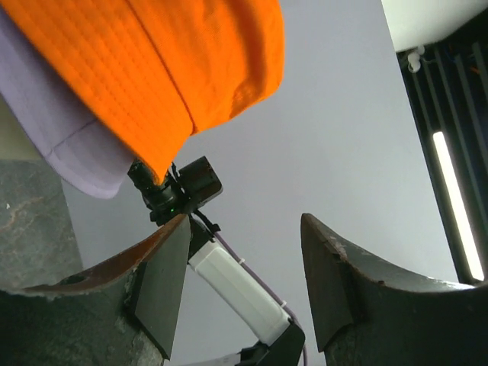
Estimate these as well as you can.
Tap the orange hat at x=165, y=70 on its side farthest from the mannequin at x=16, y=145. Does it scoot right or left as the camera sees it?
Answer:
Left
If a printer prints this photo starting from its bottom edge, which of the mannequin at x=16, y=145 or the orange hat at x=165, y=70 gets printed first?
Answer:
The mannequin
In a pixel editor, which arrow, right or left, would you hold to drag a marker placed on the orange hat at x=165, y=70 over to the mannequin at x=16, y=145?
Answer:
Left
